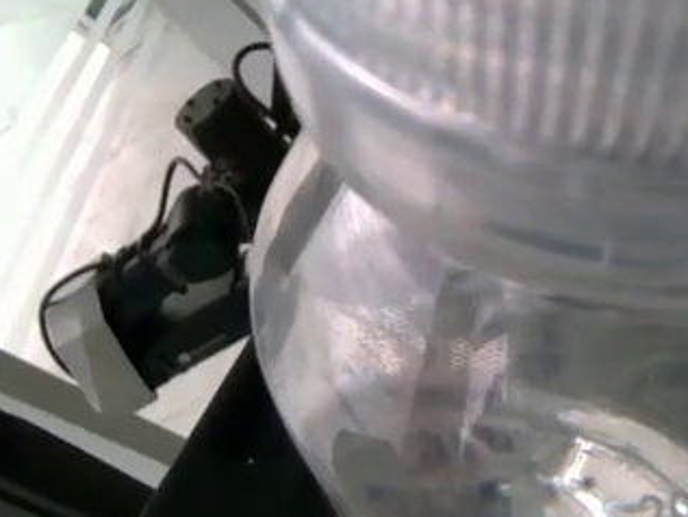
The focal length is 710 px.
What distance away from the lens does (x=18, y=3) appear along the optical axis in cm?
301.5

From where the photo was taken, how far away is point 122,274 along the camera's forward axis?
0.70 meters

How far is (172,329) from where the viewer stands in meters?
0.71

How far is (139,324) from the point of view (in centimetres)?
71.1

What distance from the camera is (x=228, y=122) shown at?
1.928ft

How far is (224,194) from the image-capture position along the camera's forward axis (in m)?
0.62

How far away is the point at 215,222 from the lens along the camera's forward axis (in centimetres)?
63.7

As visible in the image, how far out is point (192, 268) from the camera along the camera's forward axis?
0.66 meters
